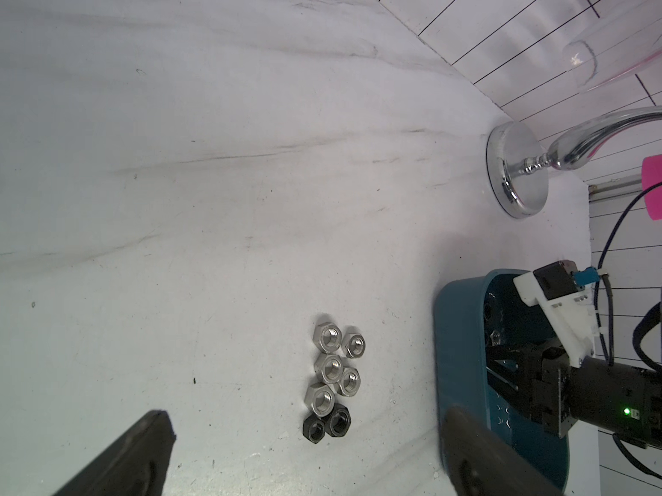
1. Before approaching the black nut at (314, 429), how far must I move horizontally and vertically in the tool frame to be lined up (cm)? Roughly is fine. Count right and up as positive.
2, -16
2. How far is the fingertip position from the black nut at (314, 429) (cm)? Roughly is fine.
19
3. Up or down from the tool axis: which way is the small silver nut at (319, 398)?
down
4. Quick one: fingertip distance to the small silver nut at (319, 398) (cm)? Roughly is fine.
19
